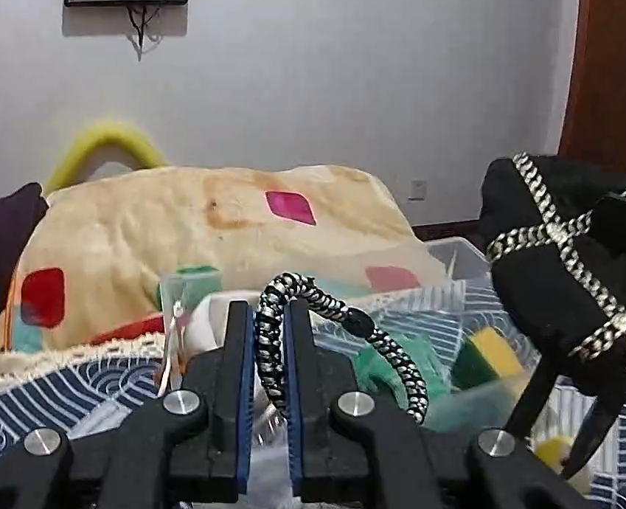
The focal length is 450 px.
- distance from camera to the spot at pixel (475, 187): 6.9 ft
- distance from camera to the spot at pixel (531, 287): 0.4 ft
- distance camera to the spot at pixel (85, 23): 3.8 ft
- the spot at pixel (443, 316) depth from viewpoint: 1.3 ft
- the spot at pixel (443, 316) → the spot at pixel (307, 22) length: 4.4 ft
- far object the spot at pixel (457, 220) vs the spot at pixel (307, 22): The spot at pixel (457, 220)
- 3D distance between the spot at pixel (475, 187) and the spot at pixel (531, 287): 7.0 ft
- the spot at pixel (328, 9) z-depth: 4.7 ft
